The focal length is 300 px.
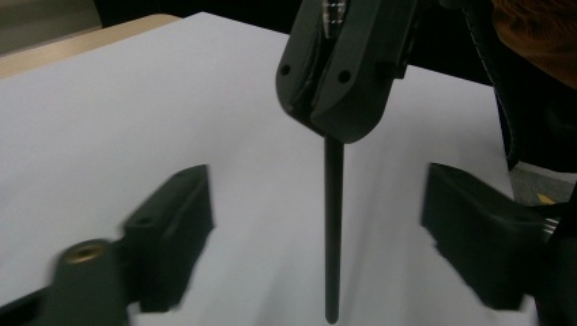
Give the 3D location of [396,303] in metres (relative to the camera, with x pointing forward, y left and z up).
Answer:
(0.173, -0.064, -0.083)

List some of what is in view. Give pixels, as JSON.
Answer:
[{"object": "pen", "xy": [334, 224]}]

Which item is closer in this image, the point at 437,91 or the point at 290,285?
the point at 290,285

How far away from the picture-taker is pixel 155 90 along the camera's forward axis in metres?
0.319

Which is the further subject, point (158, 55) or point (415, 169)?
point (158, 55)

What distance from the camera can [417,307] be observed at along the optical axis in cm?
17.3

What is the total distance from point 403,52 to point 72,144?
265 mm

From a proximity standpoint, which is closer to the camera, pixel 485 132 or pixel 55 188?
pixel 55 188

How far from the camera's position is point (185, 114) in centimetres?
29.1

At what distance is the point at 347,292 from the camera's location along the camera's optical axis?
6.89 inches

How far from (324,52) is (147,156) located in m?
0.208

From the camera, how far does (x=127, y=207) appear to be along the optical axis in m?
0.201

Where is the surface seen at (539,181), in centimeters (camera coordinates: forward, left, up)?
(126.9, -108.7, -8.0)

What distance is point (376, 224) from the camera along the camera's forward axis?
216 mm

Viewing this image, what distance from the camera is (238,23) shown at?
1.672 feet

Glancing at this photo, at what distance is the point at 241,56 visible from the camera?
0.410 metres

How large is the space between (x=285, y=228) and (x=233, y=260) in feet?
0.136

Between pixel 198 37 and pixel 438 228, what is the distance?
45.2cm
